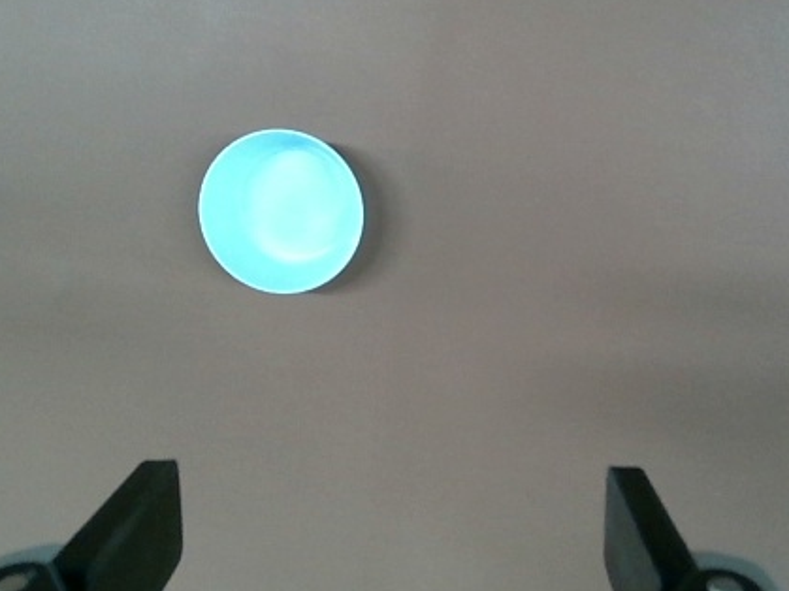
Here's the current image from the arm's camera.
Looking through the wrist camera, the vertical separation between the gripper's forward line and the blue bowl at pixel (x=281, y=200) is 27 mm up.
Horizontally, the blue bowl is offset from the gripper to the left.
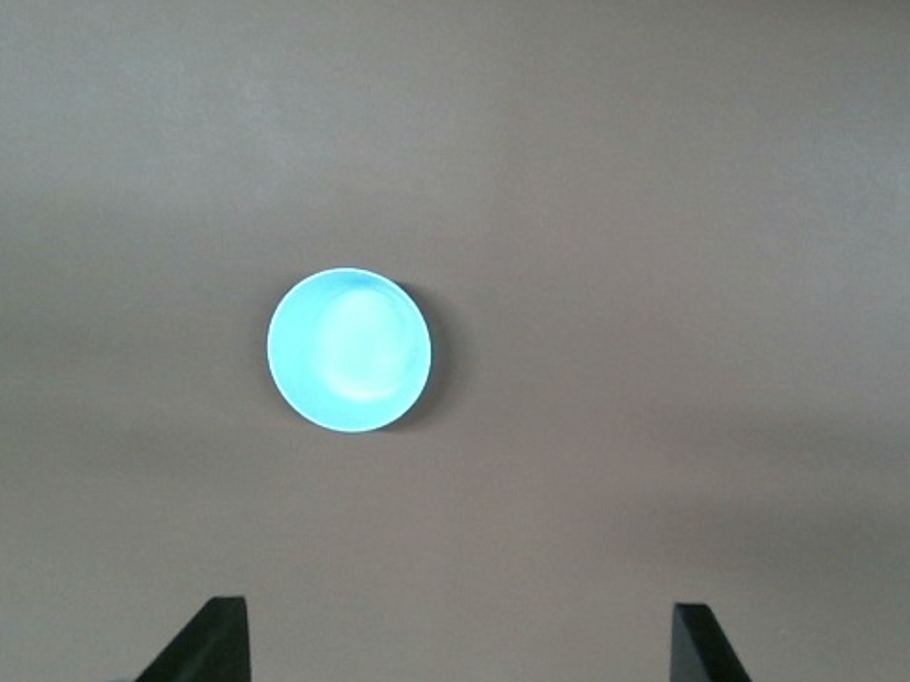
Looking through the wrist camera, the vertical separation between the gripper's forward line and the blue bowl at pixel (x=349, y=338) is 27 mm up.
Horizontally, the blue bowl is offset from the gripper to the left.
